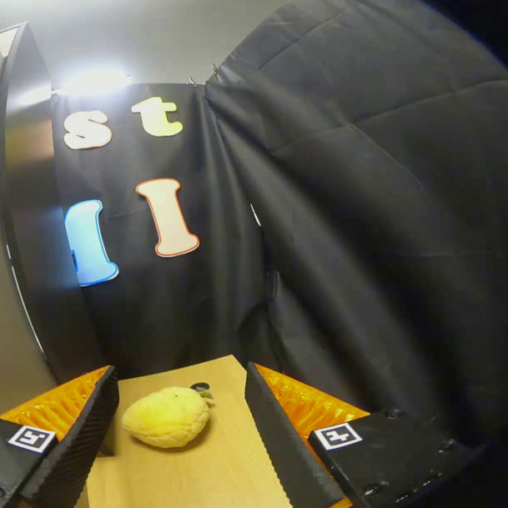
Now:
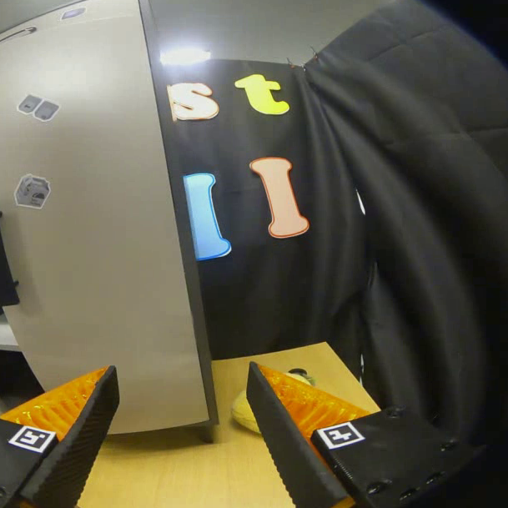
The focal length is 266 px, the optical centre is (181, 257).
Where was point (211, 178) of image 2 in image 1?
[98, 204]
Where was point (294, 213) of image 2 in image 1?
[182, 232]
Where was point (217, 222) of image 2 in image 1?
[104, 247]
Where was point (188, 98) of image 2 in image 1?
[83, 127]
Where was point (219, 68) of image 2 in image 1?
[119, 94]
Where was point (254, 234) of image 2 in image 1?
[143, 256]
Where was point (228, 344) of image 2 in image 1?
[132, 363]
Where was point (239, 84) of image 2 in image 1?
[136, 108]
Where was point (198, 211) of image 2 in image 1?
[84, 238]
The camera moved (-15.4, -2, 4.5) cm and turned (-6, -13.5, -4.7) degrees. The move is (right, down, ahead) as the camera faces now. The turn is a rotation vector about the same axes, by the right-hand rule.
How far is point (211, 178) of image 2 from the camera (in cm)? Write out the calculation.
In image 1: (98, 204)
Lens distortion: too large to triangulate
Estimated depth ≈ 81.8 cm
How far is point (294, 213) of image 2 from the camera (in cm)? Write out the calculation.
In image 1: (182, 232)
Lens distortion: too large to triangulate
Estimated depth ≈ 83.9 cm
